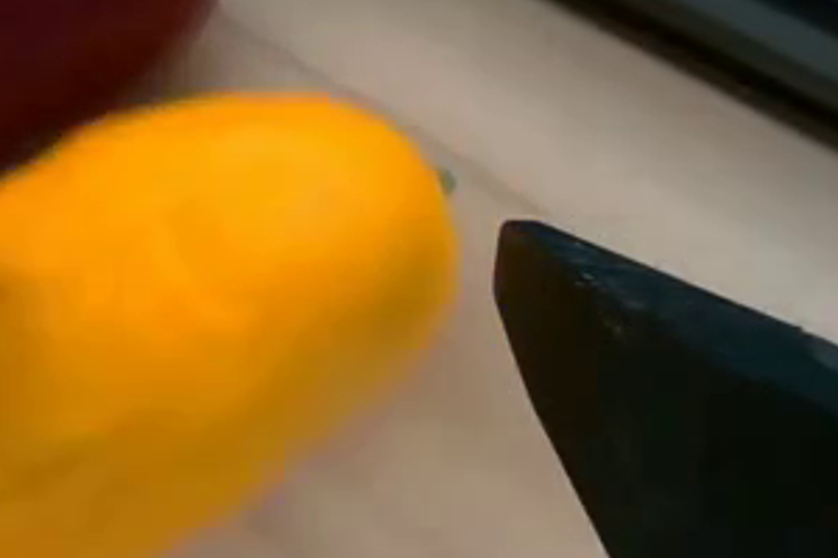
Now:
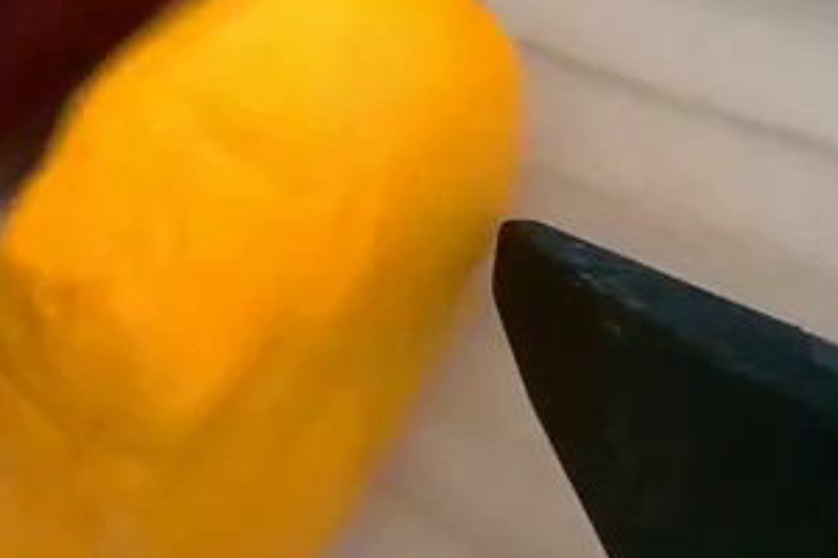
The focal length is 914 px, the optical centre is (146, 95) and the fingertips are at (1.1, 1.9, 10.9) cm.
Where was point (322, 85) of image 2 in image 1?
[299, 228]
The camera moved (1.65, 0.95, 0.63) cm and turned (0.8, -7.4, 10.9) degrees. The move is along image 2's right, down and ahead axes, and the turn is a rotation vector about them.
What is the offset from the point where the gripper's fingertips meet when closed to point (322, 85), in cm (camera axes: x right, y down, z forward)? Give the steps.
In image 1: (299, 228)
Lens distortion: small
With the camera's turn undone = (299, 228) rotated by (-0.8, 7.4, -10.9) degrees = (448, 202)
Shift in x = 448 - 322 = 126 px
Pixels from centre = 448 - 146 = 302 px
Depth = (focal length * move right - pixels from centre * move ahead) / shift = (914 * 1.65 - 302 * 0.63) / 126 = (1508.1 - 190.26) / 126 = 1317.84 / 126 = 10.5 cm
Right of the camera = (x - centre x) * depth / focal length = (322 - 146) * 10.5 / 914 = 2.0 cm
Down from the camera = (y - centre y) * depth / focal length = (85 - 95) * 10.5 / 914 = -0.1 cm
Offset = (right, down, depth) - fingertips = (2.0, -0.1, 10.5) - (1.1, 1.9, 10.9) = (0.9, -2.0, -0.4) cm
Between the fingers? no
